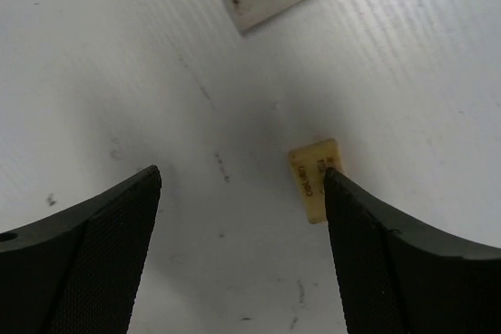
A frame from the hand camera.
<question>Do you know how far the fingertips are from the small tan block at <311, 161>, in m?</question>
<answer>Roughly 0.032 m</answer>
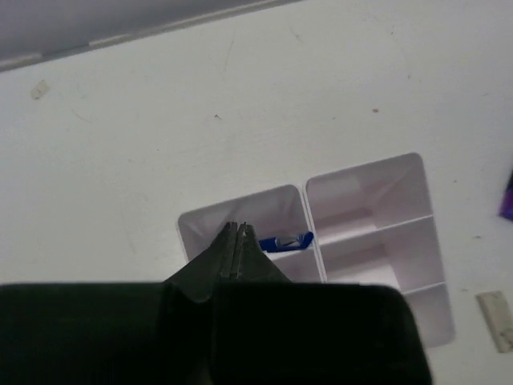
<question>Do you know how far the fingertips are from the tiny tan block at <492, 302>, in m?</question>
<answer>Roughly 0.306 m</answer>
